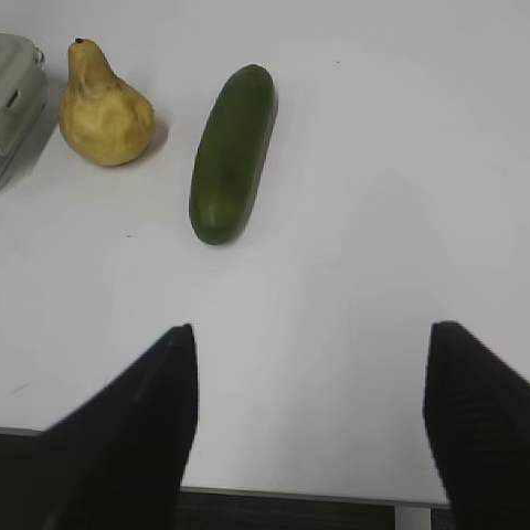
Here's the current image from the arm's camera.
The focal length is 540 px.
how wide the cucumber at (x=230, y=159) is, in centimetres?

Approximately 5.5cm.

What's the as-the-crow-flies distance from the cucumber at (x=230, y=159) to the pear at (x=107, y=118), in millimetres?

Approximately 94mm.

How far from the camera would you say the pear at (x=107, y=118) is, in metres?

Approximately 0.403m.

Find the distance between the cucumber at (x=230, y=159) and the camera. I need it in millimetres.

Approximately 409mm.

